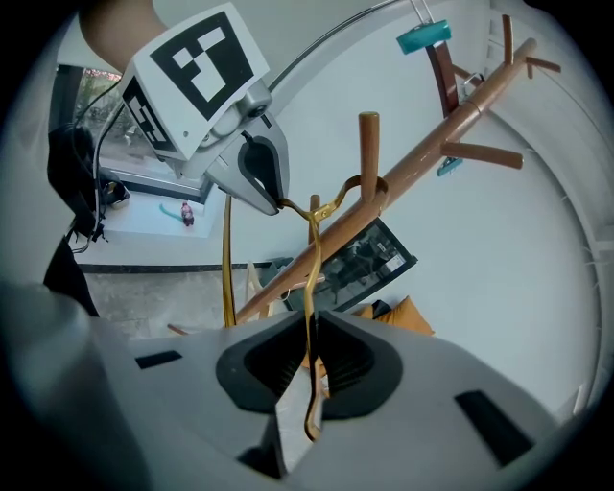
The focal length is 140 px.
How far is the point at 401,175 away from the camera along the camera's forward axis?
0.144m

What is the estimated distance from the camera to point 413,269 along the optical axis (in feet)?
3.348

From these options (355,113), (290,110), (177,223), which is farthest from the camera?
(177,223)

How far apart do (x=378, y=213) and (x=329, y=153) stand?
67.6cm

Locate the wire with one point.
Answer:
(309, 360)

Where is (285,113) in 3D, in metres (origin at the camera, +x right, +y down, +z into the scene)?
(-0.092, -0.472, 0.425)

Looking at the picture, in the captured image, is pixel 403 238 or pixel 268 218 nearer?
pixel 268 218

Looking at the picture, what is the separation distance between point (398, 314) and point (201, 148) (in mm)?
1299

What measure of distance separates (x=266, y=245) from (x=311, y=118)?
89.5 centimetres

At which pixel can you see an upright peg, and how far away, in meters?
(368, 143), 0.108 meters

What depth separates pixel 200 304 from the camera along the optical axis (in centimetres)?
76.0

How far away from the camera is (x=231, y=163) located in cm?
10.8

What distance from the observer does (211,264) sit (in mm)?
905

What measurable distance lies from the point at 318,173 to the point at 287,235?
1.843 ft

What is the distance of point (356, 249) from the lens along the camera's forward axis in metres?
0.938

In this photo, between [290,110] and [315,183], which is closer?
[290,110]

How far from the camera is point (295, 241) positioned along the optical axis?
4.275ft

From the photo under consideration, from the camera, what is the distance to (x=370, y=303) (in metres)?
1.184

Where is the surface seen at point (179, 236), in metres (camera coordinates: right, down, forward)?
(-0.668, -0.029, 0.593)
